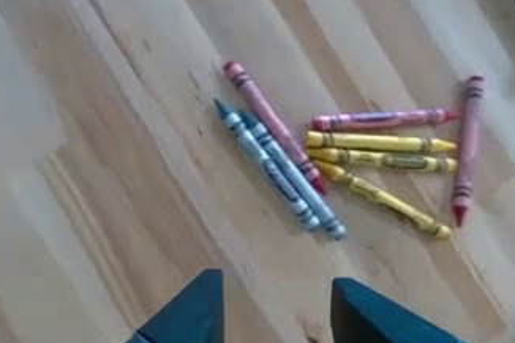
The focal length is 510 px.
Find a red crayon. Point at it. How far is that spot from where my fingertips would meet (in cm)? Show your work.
Where the fingertips would meet: pixel (292, 295), depth ≈ 10.9 cm
Red crayon: pixel (236, 73), depth ≈ 28.3 cm
Forward = object depth - fingertip depth = 28.3 - 10.9 = 17.4 cm
Right of the fingertips ≈ -1.4 cm
Down from the fingertips ≈ -9.3 cm
Straight-line distance = √(forward² + right² + down²) = √(17.4² + (-1.4)² + (-9.3)²) = 19.8 cm
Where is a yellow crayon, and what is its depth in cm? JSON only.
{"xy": [337, 174], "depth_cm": 29.1}
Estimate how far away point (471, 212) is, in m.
0.311
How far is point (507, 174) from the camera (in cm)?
31.7
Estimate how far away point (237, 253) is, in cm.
28.5
